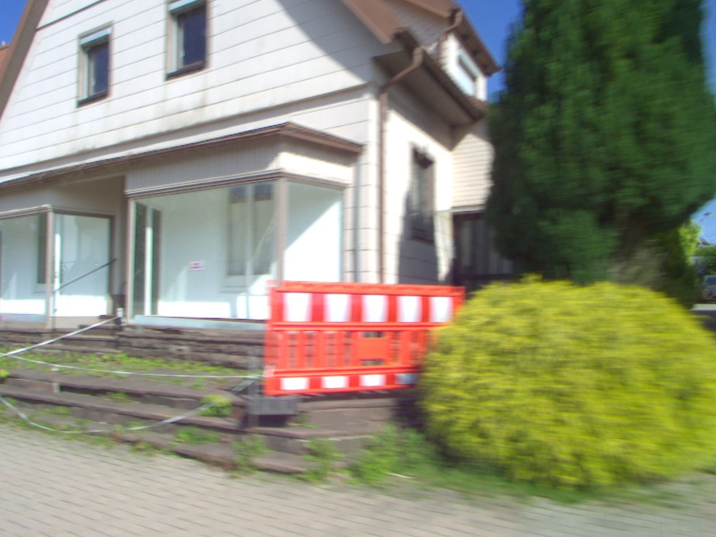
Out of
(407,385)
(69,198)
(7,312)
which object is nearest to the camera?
(407,385)

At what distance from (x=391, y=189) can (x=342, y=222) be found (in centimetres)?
100

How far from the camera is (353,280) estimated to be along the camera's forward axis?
7598 millimetres

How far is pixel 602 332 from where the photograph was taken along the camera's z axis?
4.12 m

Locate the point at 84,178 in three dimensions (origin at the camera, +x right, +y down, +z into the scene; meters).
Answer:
(-4.56, -1.45, 8.90)

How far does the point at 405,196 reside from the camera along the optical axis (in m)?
8.67

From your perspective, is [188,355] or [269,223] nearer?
[188,355]

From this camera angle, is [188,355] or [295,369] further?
[188,355]

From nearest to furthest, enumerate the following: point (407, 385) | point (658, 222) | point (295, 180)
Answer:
1. point (407, 385)
2. point (658, 222)
3. point (295, 180)

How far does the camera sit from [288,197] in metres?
8.20

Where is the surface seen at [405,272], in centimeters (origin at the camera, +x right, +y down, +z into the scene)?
(72, 7, 853)

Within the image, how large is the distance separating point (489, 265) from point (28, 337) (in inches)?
329

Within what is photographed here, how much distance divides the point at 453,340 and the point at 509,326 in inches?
21.5

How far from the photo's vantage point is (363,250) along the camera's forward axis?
7569 mm

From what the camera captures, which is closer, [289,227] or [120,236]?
[289,227]

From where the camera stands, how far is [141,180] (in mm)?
8246

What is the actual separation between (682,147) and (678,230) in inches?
55.8

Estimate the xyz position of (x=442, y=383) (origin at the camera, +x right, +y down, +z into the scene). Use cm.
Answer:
(72, 95, 476)

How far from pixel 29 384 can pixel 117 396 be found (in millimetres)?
1637

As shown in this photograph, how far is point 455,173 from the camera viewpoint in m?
10.5

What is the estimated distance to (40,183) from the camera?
9178mm

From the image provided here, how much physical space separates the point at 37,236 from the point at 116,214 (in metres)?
2.62

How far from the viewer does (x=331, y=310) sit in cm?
502
